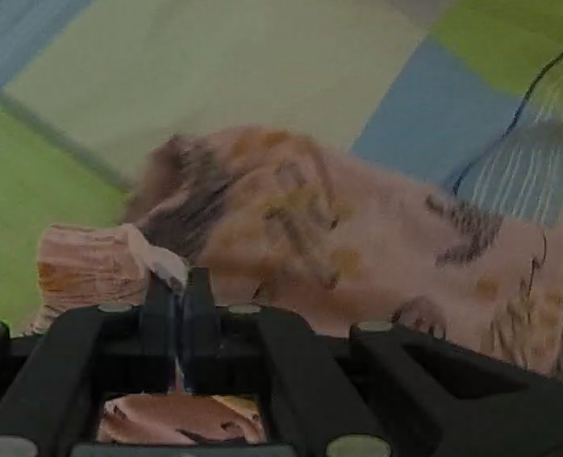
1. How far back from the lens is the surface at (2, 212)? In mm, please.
about 230 mm
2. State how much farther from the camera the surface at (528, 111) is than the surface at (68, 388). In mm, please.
about 246 mm
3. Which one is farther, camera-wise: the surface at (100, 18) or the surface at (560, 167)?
the surface at (560, 167)
